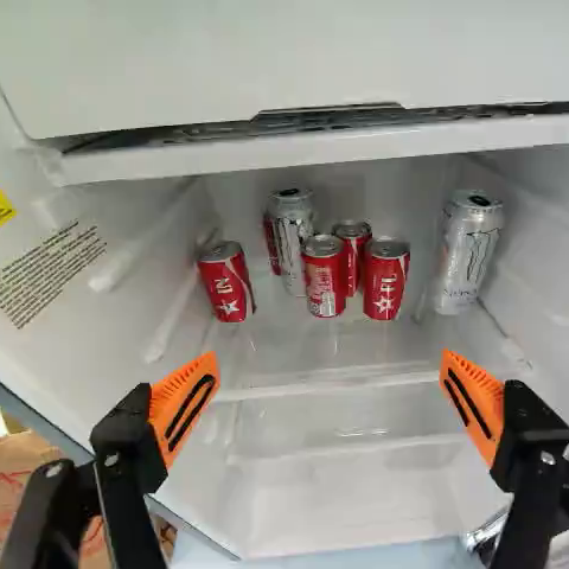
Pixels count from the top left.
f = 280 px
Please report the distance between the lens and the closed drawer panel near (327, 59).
The closed drawer panel near (327, 59) appears at a camera distance of 13.9cm.
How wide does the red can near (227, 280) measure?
A grasp on the red can near (227, 280) requires a jaw opening of about 5.6cm.
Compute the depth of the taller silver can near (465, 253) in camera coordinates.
The taller silver can near (465, 253) sits 32.5cm from the camera.
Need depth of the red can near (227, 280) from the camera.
The red can near (227, 280) has a depth from the camera of 35.5cm.
